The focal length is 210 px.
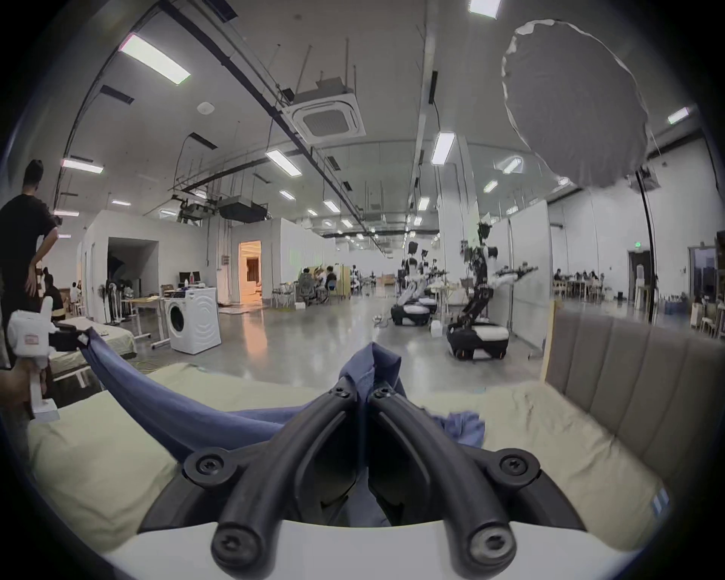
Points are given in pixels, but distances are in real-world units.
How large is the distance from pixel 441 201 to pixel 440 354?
15.805ft

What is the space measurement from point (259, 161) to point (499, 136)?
272.04 inches

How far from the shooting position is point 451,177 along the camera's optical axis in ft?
17.88

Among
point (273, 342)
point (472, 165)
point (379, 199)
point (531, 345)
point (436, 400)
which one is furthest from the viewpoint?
point (379, 199)

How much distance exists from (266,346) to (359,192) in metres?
7.64

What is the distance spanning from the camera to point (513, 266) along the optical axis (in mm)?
2669

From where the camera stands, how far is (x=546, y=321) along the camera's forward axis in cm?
185.0

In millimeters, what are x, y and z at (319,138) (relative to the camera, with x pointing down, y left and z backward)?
(-2560, 715, -2981)

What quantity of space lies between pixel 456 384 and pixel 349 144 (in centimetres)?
710.4

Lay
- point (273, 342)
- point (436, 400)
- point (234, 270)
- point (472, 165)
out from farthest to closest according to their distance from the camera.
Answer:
point (234, 270), point (472, 165), point (273, 342), point (436, 400)

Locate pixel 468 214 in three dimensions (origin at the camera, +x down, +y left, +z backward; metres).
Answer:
(-2.148, -3.009, -5.379)

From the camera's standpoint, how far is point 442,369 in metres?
2.01

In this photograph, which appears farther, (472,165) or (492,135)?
(472,165)

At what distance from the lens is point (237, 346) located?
107.91 inches

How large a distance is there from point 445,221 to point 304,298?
4960 mm

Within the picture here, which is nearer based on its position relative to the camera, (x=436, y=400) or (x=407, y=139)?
(x=436, y=400)

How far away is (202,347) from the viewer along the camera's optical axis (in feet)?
7.60

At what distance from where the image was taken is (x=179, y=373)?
81.3cm

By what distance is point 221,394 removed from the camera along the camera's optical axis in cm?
70.9

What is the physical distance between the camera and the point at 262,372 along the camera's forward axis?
1986mm

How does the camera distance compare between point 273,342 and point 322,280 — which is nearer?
point 273,342

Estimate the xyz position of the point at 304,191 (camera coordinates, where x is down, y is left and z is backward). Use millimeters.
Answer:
(-4064, 2362, -8014)

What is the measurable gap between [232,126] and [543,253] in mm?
7410
